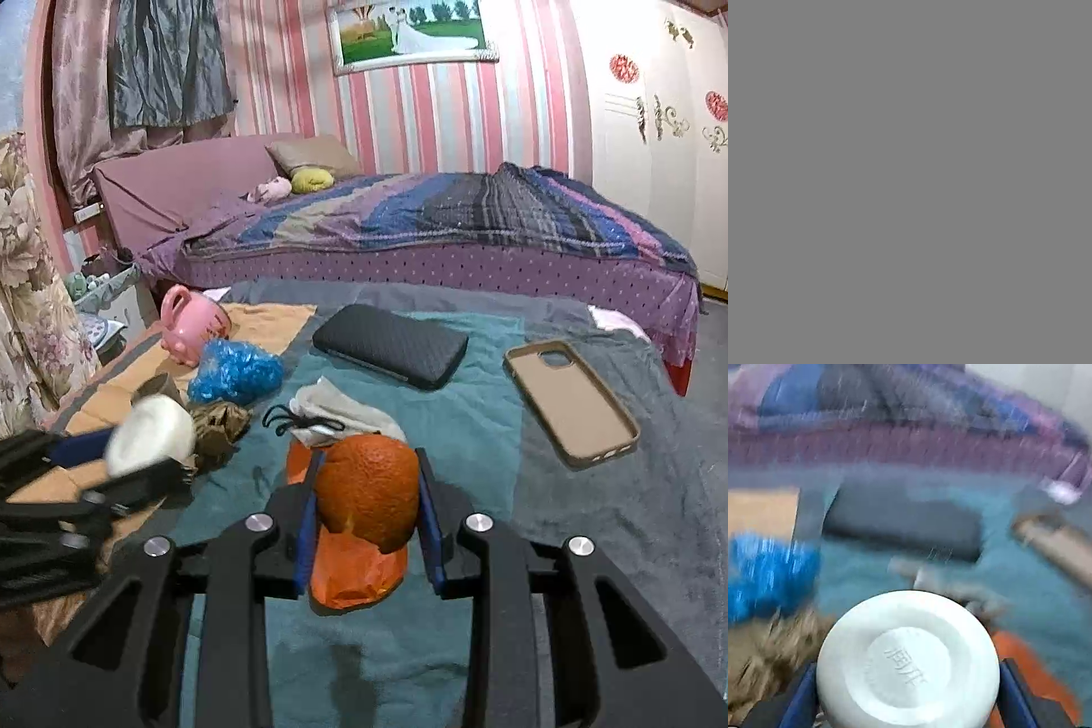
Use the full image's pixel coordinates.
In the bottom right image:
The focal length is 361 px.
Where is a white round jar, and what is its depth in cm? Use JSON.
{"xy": [907, 703], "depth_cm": 9.8}
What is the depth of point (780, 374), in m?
1.133
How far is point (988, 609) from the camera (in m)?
0.239
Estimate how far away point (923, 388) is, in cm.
98.9
